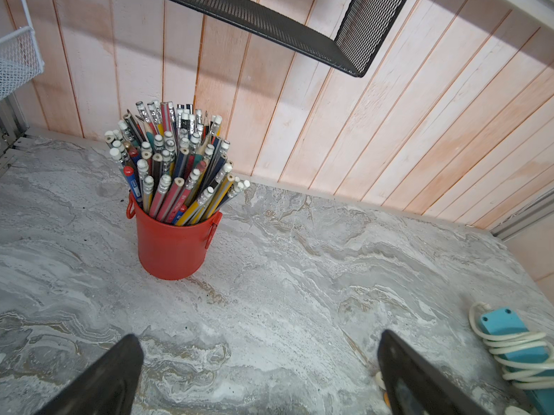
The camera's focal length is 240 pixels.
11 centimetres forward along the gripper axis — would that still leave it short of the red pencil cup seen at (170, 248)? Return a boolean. true
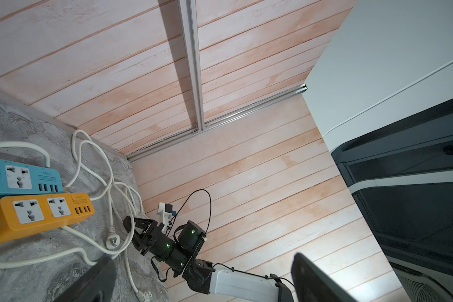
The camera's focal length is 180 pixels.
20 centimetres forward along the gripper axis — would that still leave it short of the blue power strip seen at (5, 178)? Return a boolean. false
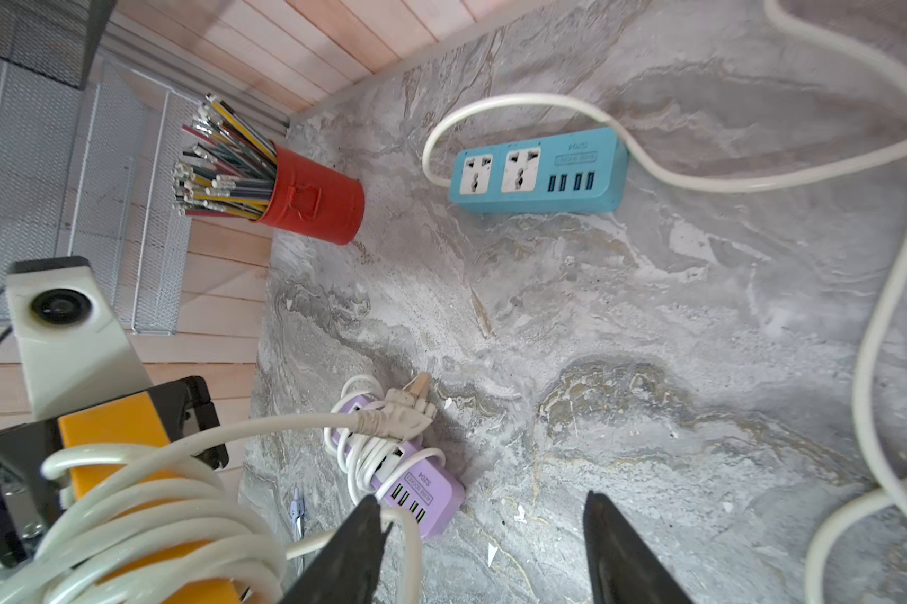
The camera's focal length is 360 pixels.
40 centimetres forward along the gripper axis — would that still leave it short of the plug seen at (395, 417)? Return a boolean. false
